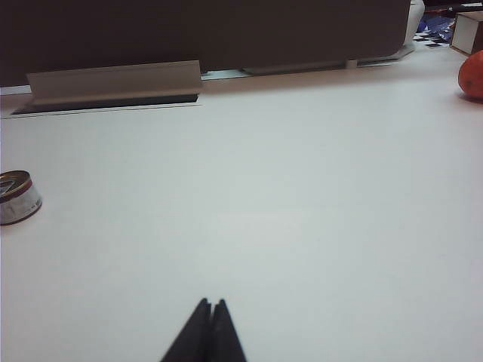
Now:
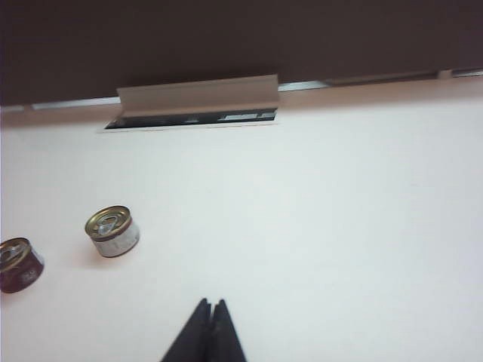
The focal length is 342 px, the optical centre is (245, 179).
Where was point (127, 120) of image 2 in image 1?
[36, 107]
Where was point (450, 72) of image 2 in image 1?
[355, 62]
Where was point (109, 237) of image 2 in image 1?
[3, 198]
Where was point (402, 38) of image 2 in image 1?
[312, 29]
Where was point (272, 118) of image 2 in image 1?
[194, 100]
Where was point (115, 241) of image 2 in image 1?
[11, 205]
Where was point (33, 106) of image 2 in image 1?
out of view
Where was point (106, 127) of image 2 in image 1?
[13, 113]
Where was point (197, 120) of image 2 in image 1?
[116, 104]
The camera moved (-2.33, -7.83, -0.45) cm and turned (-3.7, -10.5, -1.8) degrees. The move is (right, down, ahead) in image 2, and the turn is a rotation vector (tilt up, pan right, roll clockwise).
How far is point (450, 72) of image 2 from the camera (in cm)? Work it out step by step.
Match in image 1: (355, 62)
Lens distortion: small
With the camera's turn undone = (355, 62) rotated by (3.7, 10.5, 1.8) degrees = (438, 31)
Disparity in y = 31 - 72 = -41 px
Pixels from centre = 31 - 179 = -148 px
Depth = (focal length * move down - pixels from centre * move ahead) / disparity = (342 * (-7.83) - (-148) * (-0.45)) / (-41) = (-2677.86 - 66.6) / (-41) = -2744.46 / (-41) = 66.9 cm
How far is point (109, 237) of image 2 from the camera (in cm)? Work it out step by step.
Match in image 1: (3, 198)
Lens distortion: small
With the camera's turn undone = (3, 198) rotated by (3.7, 10.5, 1.8) degrees = (87, 169)
Disparity in y = 169 - 237 = -68 px
Pixels from centre = 169 - 179 = -10 px
Depth = (focal length * move down - pixels from centre * move ahead) / disparity = (342 * (-7.83) - (-10) * (-0.45)) / (-68) = (-2677.86 - 4.5) / (-68) = -2682.36 / (-68) = 39.4 cm
